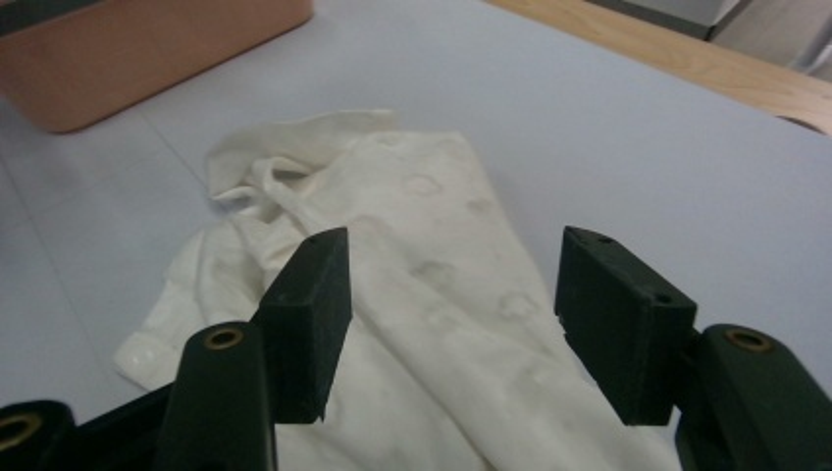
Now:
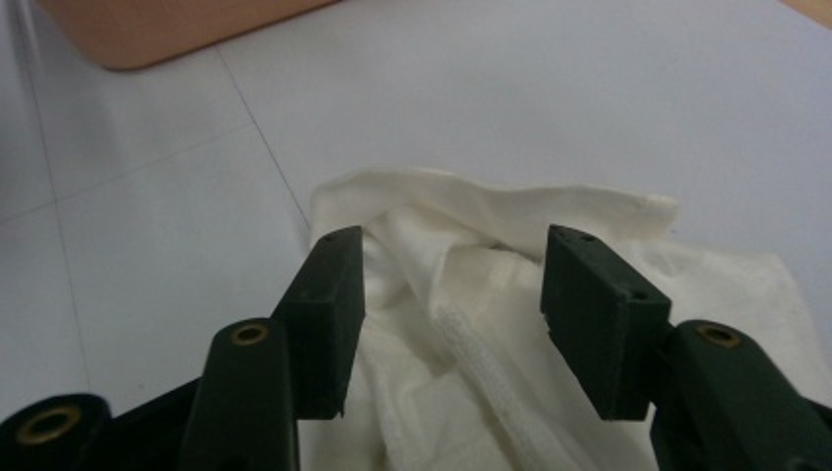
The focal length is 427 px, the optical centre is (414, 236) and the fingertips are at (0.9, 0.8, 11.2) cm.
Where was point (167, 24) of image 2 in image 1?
[97, 94]
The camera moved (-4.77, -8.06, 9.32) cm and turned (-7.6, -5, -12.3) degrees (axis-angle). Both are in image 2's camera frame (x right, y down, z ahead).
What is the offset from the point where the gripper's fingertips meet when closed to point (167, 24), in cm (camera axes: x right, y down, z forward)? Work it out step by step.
In image 1: (97, 94)
Lens distortion: small
With the camera's turn undone = (97, 94) rotated by (7.6, 5, 12.3) degrees = (176, -24)
Parallax in y = -24 - 24 = -48 px
Pixels from centre = -24 - 236 = -260 px
Depth = (focal length * move down - pixels from centre * move ahead) / parallax = (427 * (-8.06) - (-260) * 9.32) / (-48) = (-3441.62 - (-2423.2)) / (-48) = -1018.42 / (-48) = 21.2 cm
Right of the camera: about -12.4 cm
Down from the camera: about -10.6 cm
From the fingertips = (right, down, depth) - fingertips = (-12.4, -10.6, 21.2) - (0.9, 0.8, 11.2) = (-13.3, -11.4, 10.0) cm
If I closed now, would that point be between the fingertips? no
